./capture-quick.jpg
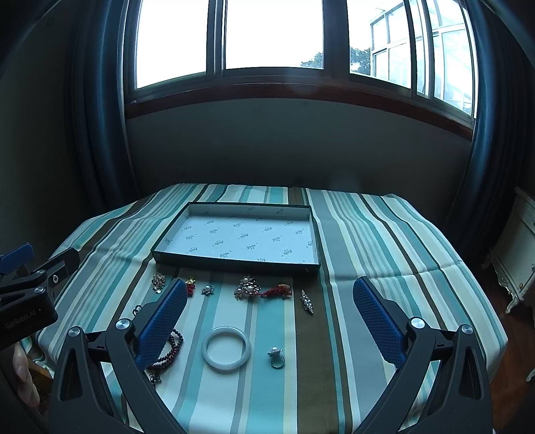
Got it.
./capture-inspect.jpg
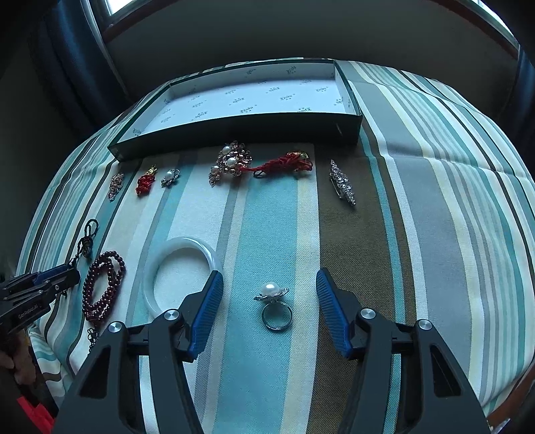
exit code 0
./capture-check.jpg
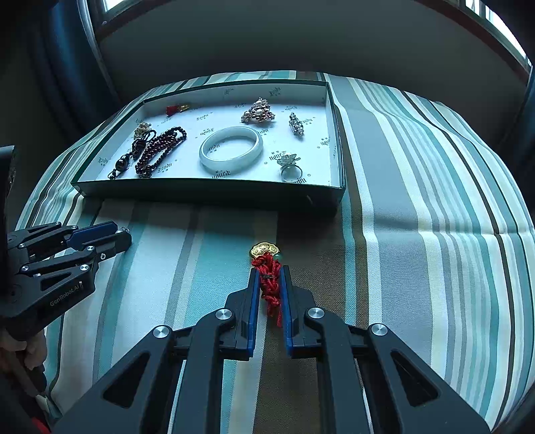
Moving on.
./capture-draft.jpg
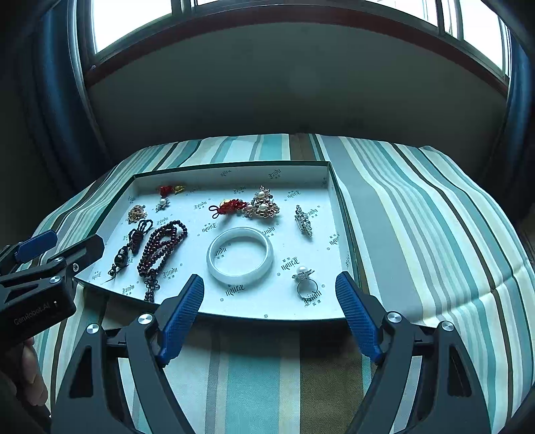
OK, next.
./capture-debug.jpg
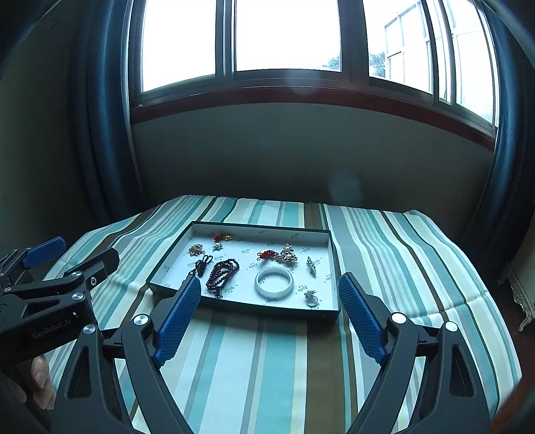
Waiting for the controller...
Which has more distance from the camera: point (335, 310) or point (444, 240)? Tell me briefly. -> Point (444, 240) lies farther out.
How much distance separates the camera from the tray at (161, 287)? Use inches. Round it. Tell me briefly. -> The camera is 12 inches from the tray at (161, 287).
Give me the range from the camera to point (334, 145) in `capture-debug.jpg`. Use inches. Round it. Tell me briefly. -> Its depth is about 30 inches.
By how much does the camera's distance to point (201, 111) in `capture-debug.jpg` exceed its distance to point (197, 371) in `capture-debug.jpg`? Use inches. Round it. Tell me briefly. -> About 21 inches further away.
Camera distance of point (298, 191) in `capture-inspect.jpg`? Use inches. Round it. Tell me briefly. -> Roughly 6 inches.
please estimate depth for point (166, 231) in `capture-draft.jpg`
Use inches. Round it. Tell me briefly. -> 9 inches, roughly.
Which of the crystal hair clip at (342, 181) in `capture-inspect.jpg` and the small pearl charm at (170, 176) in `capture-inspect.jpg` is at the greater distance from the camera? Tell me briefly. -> The small pearl charm, it's more distant.
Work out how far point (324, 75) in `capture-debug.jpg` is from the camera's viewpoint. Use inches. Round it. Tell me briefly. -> Estimated at 28 inches.
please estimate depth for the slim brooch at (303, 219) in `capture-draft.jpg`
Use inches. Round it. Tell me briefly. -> Looks like 9 inches.
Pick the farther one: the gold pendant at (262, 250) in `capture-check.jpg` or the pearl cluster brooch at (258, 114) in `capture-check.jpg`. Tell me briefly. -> The pearl cluster brooch, by depth.
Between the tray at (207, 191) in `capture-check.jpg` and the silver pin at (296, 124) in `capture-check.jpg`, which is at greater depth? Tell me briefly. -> The silver pin is farther.
